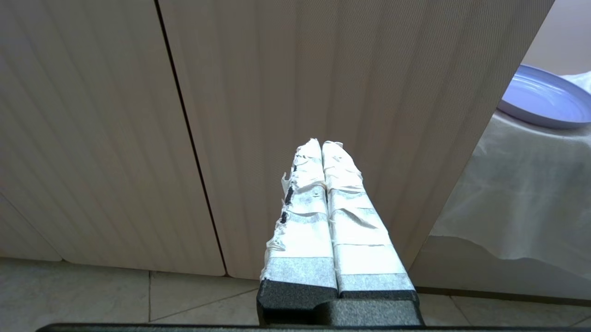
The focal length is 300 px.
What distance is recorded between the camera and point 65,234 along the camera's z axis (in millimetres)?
633

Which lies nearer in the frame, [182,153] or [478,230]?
[182,153]

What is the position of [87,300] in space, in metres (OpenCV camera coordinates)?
(-0.492, 0.317, 0.713)

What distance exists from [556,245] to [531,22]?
0.422 m

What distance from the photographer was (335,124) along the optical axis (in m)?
0.407

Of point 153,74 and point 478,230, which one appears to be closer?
point 153,74

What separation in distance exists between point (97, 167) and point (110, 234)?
199mm

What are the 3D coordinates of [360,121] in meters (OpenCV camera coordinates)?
(0.088, -0.062, 0.401)

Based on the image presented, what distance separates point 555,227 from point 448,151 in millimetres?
273

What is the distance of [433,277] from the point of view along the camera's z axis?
67.9 cm

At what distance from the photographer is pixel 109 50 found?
1.155ft

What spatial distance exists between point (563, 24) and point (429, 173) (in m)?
0.521

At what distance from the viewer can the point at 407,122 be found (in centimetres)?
39.9

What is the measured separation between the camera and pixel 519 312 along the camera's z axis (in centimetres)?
72.8

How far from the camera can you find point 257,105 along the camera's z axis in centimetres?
39.2

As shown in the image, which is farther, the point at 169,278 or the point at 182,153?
the point at 169,278

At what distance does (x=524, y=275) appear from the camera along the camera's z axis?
641 mm

